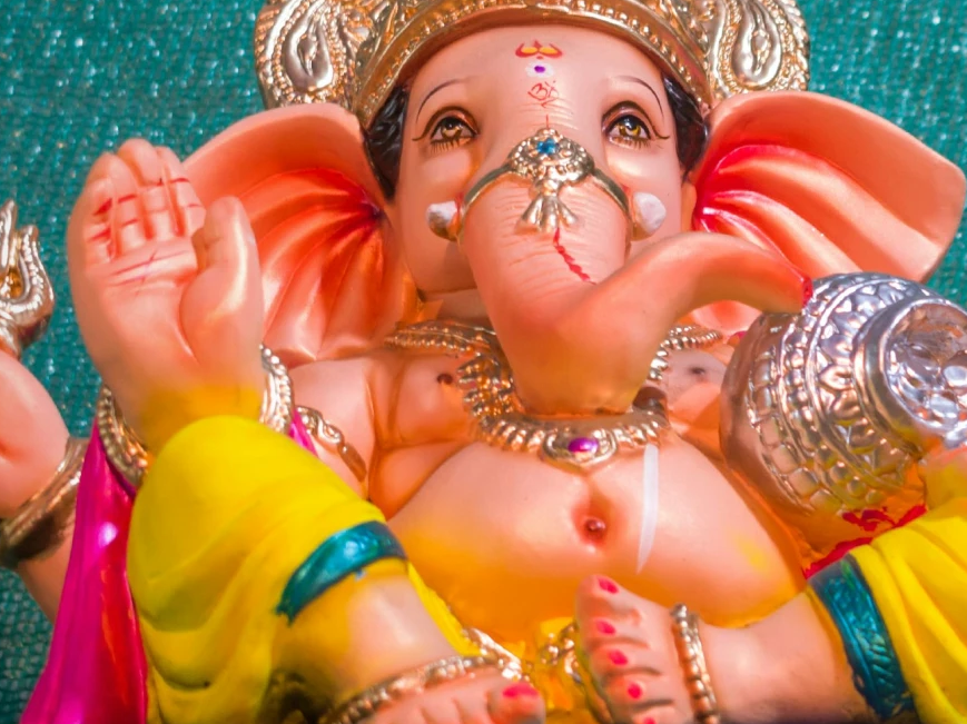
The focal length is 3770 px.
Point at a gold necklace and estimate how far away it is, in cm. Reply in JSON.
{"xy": [536, 430], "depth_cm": 106.4}
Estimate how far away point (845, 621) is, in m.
0.995
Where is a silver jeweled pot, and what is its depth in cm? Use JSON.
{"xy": [856, 390], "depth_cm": 104.5}
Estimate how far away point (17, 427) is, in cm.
108.6
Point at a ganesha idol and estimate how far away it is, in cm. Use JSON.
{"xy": [542, 390], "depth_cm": 106.2}
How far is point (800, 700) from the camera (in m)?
0.991
